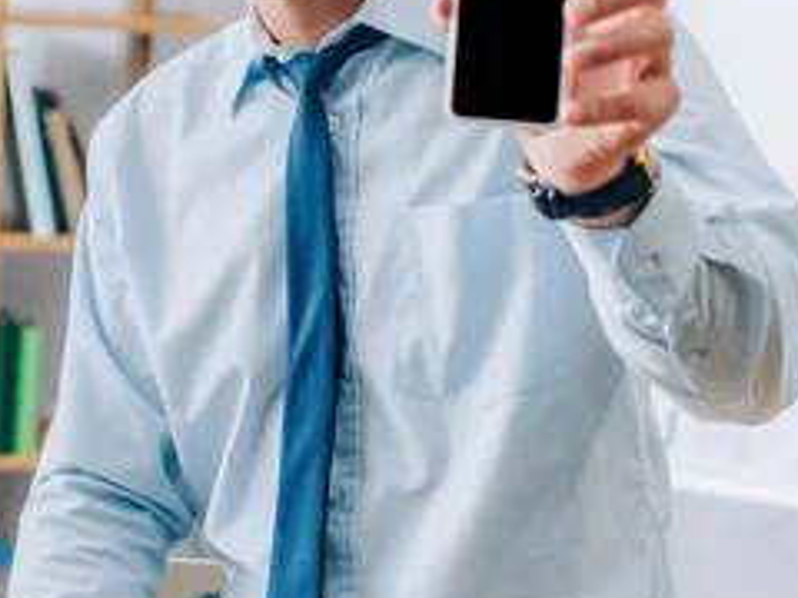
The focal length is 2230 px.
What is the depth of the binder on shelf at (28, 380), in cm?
342.2
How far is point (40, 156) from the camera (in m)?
3.414
